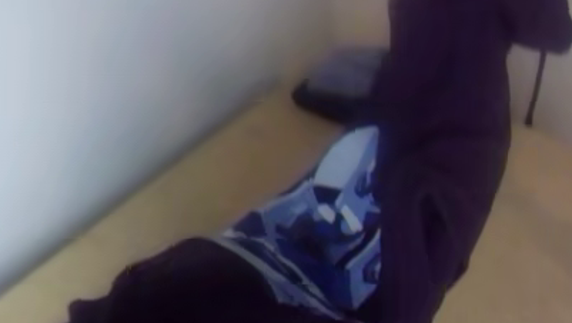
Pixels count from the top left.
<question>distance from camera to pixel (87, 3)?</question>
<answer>598 millimetres</answer>
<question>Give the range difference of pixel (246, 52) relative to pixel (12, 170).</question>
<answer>378 millimetres</answer>
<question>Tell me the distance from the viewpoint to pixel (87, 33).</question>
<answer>612 millimetres</answer>
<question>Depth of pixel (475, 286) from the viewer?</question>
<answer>531 millimetres</answer>
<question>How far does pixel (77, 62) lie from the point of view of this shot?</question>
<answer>610 millimetres</answer>
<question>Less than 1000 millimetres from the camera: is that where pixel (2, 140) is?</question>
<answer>yep</answer>
